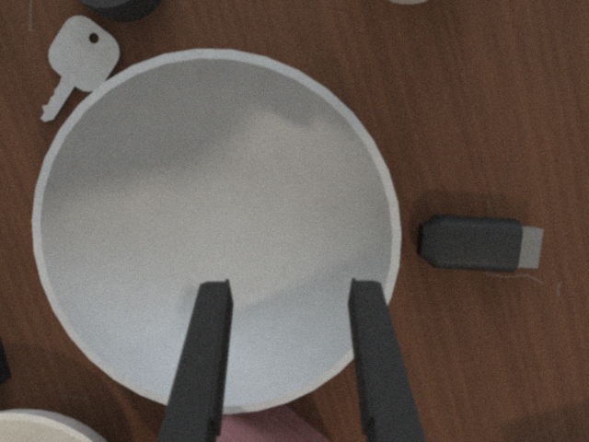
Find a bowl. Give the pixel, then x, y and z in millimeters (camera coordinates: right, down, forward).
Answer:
(209,209), at (-35, -5, 174)

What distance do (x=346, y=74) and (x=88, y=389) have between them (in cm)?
17.9

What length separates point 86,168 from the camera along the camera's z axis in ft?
0.507

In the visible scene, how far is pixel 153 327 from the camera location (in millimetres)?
171

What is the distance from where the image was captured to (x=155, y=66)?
13.6 centimetres

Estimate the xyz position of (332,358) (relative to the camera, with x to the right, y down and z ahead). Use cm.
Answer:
(1.4, 5.0, 15.2)

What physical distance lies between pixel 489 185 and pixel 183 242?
0.128 metres

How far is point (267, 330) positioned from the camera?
17.4 cm

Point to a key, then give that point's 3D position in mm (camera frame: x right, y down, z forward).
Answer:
(80, 61), at (-85, -64, 168)

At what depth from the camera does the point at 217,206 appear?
174mm

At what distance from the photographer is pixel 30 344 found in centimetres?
19.1

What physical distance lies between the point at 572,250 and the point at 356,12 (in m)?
0.131

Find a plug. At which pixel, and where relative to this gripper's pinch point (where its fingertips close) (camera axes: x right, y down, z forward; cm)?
[479, 243], offset (7.2, -0.9, 5.5)

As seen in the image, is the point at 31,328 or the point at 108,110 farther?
the point at 31,328

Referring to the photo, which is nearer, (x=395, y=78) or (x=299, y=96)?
(x=299, y=96)

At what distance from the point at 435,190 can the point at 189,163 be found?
10.1 cm

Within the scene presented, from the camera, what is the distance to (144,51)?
6.66 inches

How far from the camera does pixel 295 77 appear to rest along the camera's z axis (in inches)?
5.30

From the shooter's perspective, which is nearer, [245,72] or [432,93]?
[245,72]

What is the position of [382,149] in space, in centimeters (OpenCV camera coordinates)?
(3.6, -2.9, 17.2)
